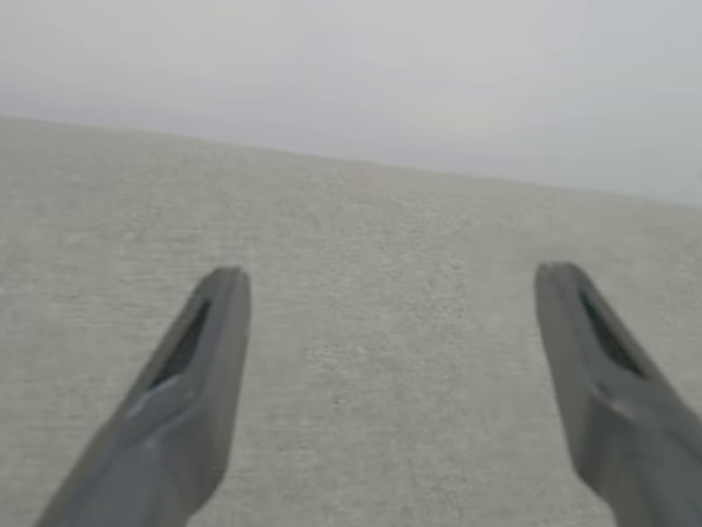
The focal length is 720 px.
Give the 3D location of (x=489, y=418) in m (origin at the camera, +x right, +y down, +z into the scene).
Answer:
(0.051, 0.055, 0.265)

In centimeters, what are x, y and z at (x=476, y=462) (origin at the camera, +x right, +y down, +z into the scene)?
(4.3, 6.6, 24.8)

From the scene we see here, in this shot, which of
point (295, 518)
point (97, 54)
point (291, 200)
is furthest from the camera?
point (97, 54)

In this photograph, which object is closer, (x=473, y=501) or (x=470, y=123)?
(x=473, y=501)

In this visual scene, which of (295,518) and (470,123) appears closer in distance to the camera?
(295,518)

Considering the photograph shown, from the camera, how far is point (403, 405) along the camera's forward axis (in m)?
0.261

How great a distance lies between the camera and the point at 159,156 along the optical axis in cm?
36.4

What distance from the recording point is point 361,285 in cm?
31.0

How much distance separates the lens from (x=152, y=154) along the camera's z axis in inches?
14.38

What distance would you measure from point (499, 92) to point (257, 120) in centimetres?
20.1

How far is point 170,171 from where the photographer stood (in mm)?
357

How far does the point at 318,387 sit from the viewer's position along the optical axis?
26.0 centimetres

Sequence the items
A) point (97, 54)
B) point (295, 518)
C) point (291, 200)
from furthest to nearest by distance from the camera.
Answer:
point (97, 54), point (291, 200), point (295, 518)

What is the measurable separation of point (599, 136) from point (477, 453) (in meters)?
0.460

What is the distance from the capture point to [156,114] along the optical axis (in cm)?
52.4

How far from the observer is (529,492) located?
242mm

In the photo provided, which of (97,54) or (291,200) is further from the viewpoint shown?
(97,54)

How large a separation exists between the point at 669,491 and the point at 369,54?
0.496m

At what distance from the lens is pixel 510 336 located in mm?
303

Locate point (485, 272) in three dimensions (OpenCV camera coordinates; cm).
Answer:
(6.4, 0.4, 33.7)

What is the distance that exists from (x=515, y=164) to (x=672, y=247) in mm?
249

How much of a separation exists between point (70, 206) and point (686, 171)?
1.924 feet

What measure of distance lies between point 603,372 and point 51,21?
47.8 cm
